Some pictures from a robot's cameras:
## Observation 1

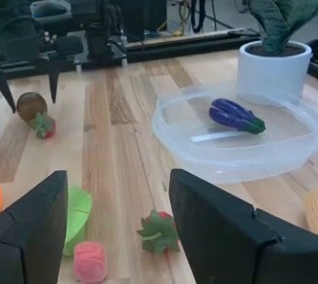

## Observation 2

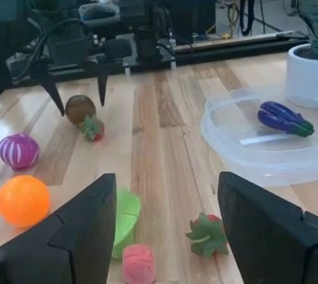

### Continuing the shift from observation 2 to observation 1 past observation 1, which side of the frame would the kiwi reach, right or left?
left

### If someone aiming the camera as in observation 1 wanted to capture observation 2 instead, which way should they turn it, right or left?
left

